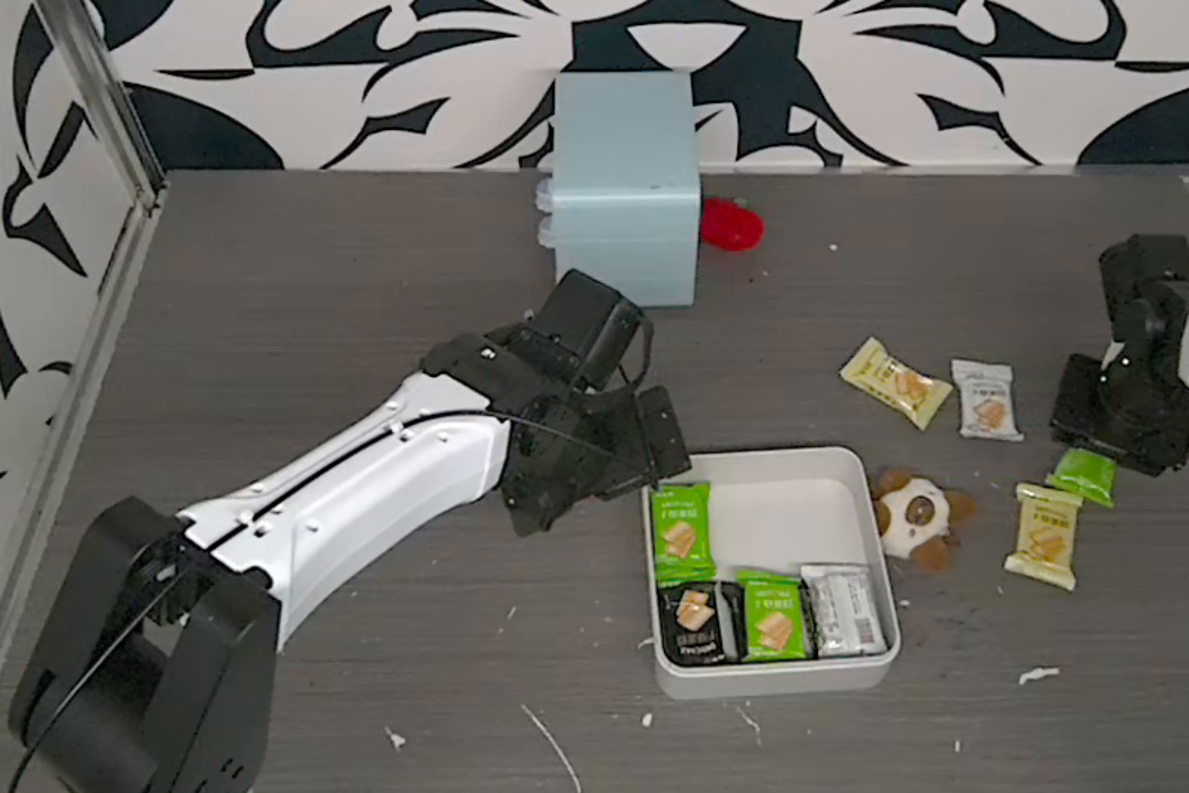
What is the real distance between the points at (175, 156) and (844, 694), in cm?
89.3
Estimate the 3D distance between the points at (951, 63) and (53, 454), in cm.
96.1
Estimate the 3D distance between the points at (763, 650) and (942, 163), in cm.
61.6
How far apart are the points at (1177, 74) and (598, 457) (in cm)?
79.1
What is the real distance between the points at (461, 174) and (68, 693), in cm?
83.7
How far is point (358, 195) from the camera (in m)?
1.236
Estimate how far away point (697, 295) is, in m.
1.087
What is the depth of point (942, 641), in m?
0.902
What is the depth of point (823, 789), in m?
0.833
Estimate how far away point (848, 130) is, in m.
1.234
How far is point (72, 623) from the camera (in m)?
0.471
